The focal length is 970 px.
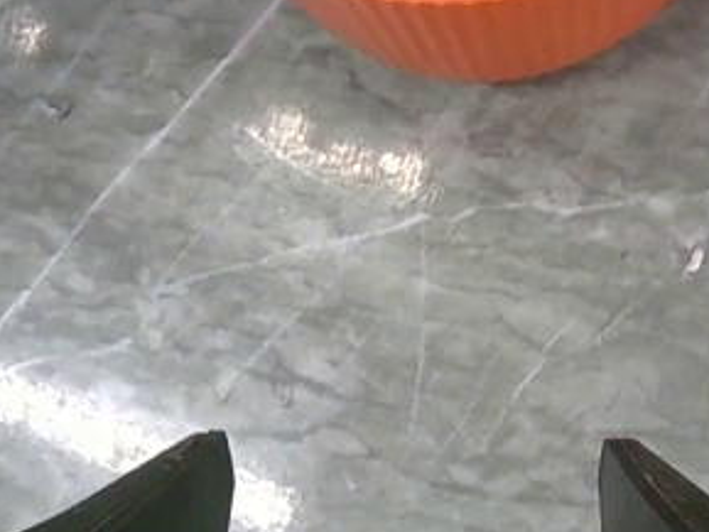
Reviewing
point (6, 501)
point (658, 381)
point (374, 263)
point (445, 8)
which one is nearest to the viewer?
point (445, 8)

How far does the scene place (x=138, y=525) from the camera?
0.107 m

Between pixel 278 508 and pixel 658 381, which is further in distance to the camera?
pixel 278 508

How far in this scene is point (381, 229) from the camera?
1.007 feet

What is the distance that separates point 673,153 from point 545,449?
0.322 ft

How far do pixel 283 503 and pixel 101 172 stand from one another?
0.125 meters

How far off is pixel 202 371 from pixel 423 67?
123 millimetres

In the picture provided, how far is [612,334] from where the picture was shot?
0.941ft

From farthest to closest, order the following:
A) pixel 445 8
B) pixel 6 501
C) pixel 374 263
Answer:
1. pixel 6 501
2. pixel 374 263
3. pixel 445 8

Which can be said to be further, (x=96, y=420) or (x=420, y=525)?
(x=96, y=420)

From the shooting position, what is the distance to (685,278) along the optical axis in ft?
0.928

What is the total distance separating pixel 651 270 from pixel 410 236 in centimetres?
7.5

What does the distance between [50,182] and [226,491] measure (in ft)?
0.705

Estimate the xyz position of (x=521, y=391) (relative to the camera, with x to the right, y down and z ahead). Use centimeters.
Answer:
(5.2, 3.9, 29.2)

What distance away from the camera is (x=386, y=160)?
30.9 centimetres

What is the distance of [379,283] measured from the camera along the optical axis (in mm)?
306

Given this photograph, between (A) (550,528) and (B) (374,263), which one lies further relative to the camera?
(B) (374,263)

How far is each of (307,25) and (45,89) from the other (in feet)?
0.306

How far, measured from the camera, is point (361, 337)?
1.002ft

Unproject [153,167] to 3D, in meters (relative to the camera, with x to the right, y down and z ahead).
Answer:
(-0.065, -0.032, 0.328)

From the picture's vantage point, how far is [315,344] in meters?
0.309

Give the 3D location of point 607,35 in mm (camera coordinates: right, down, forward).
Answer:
(67, -61, 254)

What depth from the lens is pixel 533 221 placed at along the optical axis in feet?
0.970
